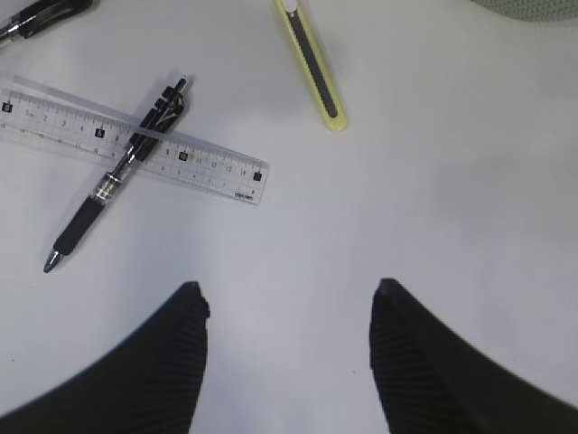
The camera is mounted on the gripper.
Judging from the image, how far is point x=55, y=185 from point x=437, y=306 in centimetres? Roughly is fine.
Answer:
Somewhere around 27 centimeters.
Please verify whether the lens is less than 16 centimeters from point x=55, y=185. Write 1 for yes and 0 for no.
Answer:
0
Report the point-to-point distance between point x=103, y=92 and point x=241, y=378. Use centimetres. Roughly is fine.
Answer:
They're about 21 centimeters apart.
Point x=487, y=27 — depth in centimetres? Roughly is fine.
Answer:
Approximately 31 centimeters.
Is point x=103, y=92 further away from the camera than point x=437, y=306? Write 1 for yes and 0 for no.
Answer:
0
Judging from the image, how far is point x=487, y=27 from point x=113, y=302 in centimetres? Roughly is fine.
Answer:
They're about 31 centimeters apart.
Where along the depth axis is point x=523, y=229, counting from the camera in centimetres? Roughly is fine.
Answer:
Around 33 centimeters.
